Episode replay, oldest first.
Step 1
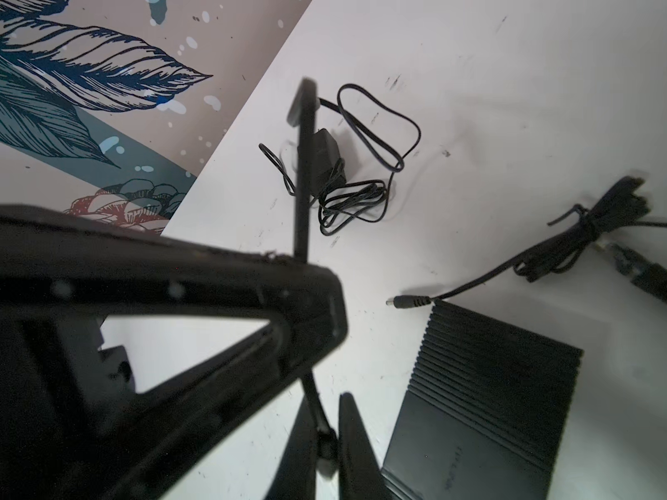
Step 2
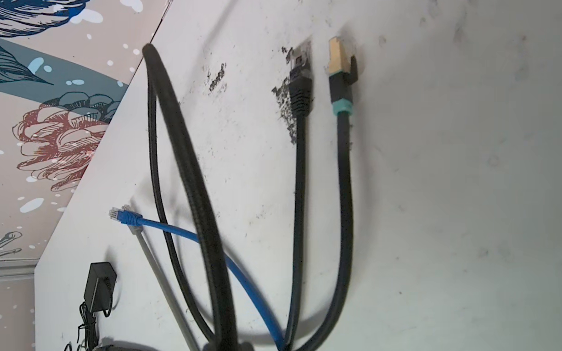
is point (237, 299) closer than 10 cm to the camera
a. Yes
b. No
b
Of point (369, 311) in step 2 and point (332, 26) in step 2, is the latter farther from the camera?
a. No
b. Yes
b
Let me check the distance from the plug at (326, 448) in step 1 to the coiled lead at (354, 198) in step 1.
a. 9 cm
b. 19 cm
b
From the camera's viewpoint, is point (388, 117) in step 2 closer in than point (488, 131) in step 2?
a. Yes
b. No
b
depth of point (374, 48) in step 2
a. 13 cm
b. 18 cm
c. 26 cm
b
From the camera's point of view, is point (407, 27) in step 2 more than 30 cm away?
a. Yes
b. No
b
